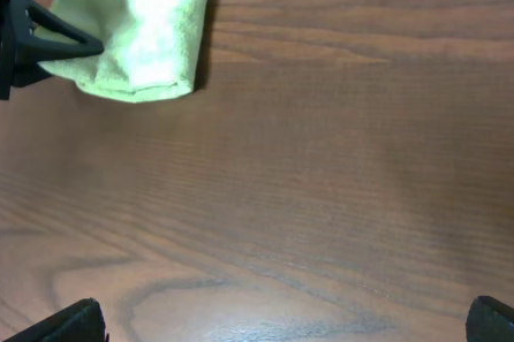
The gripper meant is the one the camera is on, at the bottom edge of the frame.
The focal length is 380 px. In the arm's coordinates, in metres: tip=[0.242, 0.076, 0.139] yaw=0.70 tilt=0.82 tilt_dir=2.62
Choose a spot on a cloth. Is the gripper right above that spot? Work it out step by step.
Cloth: pixel (143, 17)
Spot straight below the gripper: (366, 321)
Error right in the picture ≈ -0.166 m
Error up in the picture ≈ 0.247 m
Picture right, in the arm's axes = (cos(yaw), sin(yaw)) = (cos(0.70), sin(0.70)) = (0.765, 0.644)
Picture up, in the arm's axes = (-sin(yaw), cos(yaw)) = (-0.644, 0.765)
Move = error right × picture right + error up × picture up = -0.166 × (0.765, 0.644) + 0.247 × (-0.644, 0.765) = (-0.286, 0.082) m
New position = tip + move = (0.242, 0.076) + (-0.286, 0.082) = (-0.044, 0.158) m
Distance to move = √((-0.286)² + 0.082²) = 0.298 m
Lined up (within 0.02 m)? 0.298 ≥ 0.02, so no
